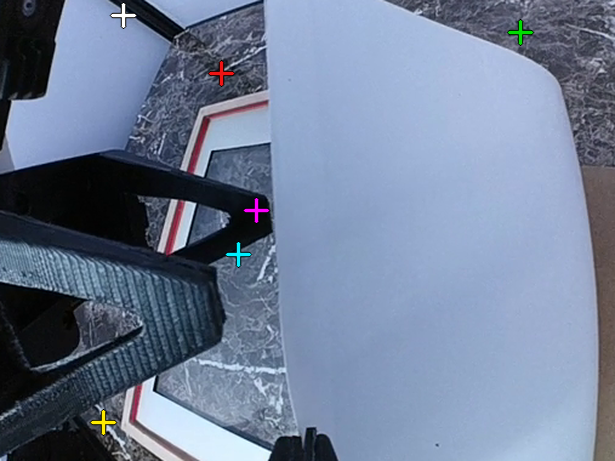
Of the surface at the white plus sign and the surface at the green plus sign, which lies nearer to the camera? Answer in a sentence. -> Pretty sure it's the surface at the green plus sign.
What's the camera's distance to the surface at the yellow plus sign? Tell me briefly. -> About 499 millimeters.
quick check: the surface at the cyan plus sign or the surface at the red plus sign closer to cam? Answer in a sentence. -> It's the surface at the cyan plus sign.
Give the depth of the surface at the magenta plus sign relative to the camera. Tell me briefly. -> Close to 152 millimeters.
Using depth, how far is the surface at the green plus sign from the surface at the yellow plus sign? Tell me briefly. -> roughly 691 millimeters
